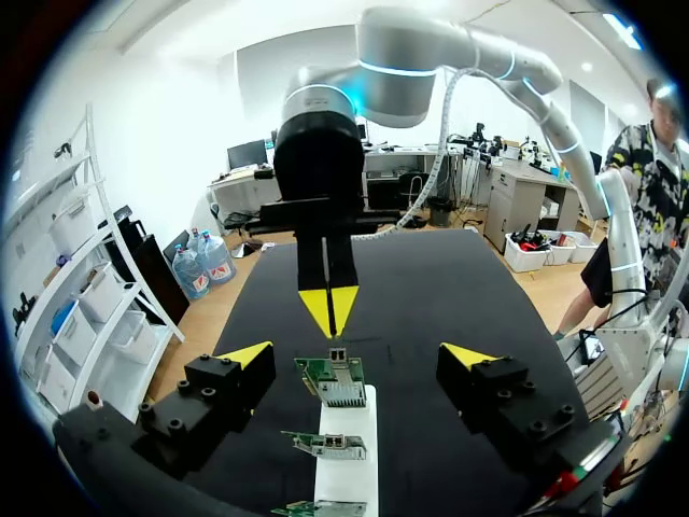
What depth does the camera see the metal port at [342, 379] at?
219 mm

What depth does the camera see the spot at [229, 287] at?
1776 mm

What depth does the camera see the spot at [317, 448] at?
152 mm

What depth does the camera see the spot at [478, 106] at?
2089 mm

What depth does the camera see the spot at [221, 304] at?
1589 mm

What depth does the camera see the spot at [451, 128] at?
2338 mm

